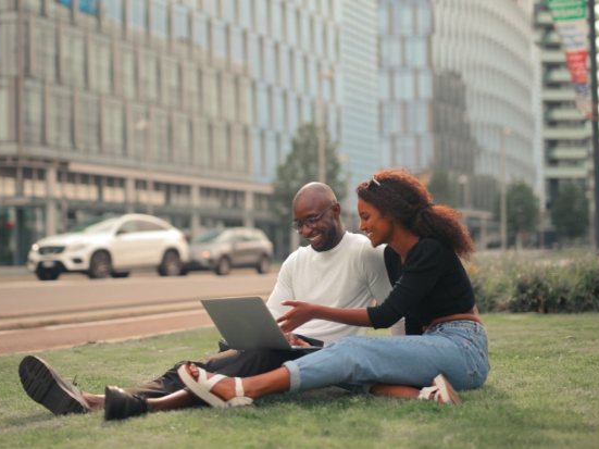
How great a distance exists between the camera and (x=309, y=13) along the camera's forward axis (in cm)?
6521

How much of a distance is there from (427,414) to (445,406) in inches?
8.0

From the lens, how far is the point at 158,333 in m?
9.54

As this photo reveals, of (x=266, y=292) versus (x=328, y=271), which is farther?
(x=266, y=292)

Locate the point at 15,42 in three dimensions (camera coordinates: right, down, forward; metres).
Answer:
(-13.27, -8.49, 41.24)

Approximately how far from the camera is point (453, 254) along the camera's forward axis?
4.52m

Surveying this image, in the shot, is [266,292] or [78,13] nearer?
[266,292]

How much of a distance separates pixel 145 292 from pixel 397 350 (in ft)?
43.0

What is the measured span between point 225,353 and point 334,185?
4616 centimetres

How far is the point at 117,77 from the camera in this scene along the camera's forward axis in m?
47.4

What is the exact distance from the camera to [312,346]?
4740 mm

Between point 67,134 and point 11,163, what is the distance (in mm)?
3898

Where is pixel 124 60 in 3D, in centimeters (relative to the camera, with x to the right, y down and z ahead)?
(-950, -891, 4795)

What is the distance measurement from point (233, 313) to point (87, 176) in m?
41.8

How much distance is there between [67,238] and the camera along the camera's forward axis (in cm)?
2263

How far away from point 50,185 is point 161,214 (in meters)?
8.25

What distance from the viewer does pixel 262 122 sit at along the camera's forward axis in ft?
194

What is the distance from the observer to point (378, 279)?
4.86 metres

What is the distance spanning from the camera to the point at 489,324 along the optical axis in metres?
9.39

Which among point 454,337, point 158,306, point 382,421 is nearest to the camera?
point 382,421

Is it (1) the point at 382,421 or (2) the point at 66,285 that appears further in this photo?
(2) the point at 66,285

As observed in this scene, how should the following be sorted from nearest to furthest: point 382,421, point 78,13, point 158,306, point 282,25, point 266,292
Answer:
point 382,421
point 158,306
point 266,292
point 78,13
point 282,25

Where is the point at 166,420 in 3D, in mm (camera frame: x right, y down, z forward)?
(-588, 868, 3921)
